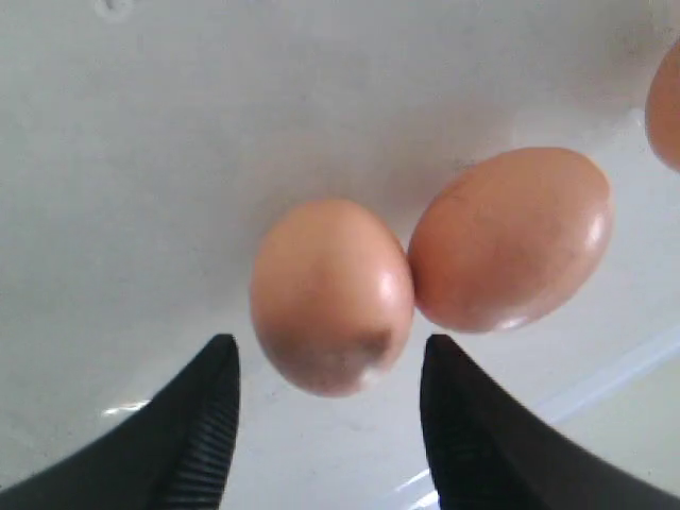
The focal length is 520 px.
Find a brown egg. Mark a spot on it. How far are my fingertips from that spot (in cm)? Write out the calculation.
Where the fingertips would meet: at (336, 371), depth ~ 12.0 cm
Brown egg: at (508, 241), depth ~ 12.6 cm
Forward = object depth - fingertip depth = 12.6 - 12.0 = 0.6 cm
Right of the fingertips ~ 4.1 cm
Down from the fingertips ~ -3.0 cm
Distance = sqrt(forward**2 + right**2 + down**2) = sqrt(0.6**2 + 4.1**2 + (-3.0)**2) = 5.1 cm
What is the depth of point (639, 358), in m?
0.24
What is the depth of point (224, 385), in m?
0.10
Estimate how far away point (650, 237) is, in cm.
19.7
